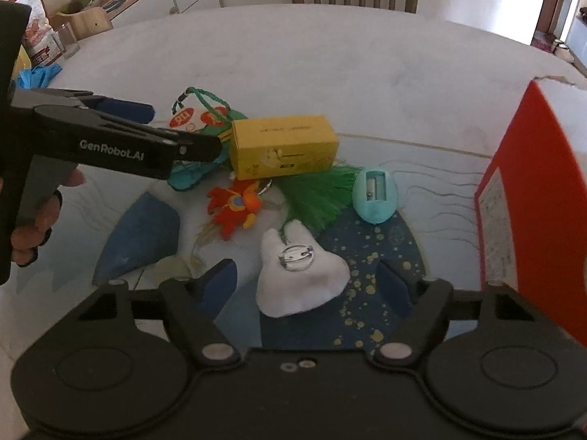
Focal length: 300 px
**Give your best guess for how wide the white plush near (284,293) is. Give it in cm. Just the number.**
4

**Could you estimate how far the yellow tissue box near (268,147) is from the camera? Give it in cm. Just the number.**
19

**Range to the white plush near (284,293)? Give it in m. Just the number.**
0.15

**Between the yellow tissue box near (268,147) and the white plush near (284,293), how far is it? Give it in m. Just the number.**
0.09

